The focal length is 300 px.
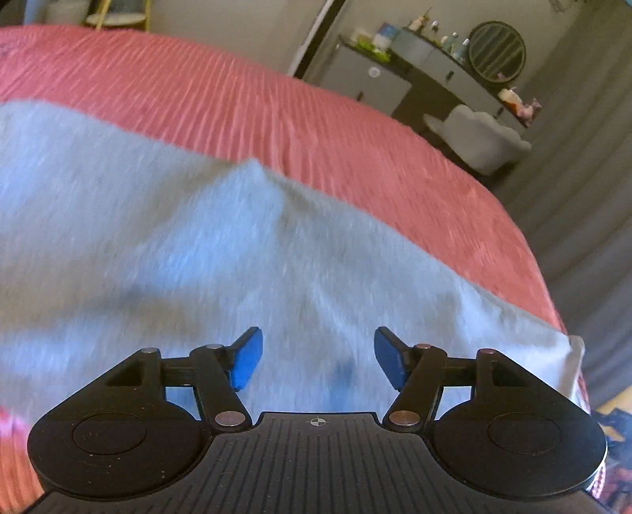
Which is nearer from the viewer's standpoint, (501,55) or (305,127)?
(305,127)

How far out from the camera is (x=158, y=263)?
6.40 inches

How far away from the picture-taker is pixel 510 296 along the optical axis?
0.420 m

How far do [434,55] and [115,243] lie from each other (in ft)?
4.989

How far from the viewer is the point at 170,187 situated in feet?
0.646

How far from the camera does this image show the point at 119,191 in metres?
0.174

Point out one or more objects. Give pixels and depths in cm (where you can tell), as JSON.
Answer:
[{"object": "grey dresser", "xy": [446, 71], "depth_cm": 113.4}, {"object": "pale chair", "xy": [479, 138], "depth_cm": 117.9}, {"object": "round mirror", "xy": [496, 51]}, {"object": "pink ribbed bedspread", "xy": [276, 106], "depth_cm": 37.7}]

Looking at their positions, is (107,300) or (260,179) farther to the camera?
(260,179)

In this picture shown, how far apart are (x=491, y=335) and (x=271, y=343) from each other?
237mm

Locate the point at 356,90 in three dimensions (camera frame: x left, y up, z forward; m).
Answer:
(-0.184, 0.842, 1.254)

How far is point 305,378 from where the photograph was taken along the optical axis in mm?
176

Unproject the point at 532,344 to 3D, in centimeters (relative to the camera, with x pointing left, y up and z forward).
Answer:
(-29.3, -10.9, 31.8)

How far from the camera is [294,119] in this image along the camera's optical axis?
14.91 inches

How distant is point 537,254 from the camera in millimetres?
1139

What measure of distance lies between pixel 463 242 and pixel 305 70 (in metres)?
1.353

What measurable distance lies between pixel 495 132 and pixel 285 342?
1.422 m

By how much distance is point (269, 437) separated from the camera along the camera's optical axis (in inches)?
2.18

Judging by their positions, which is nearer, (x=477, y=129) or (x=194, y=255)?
(x=194, y=255)
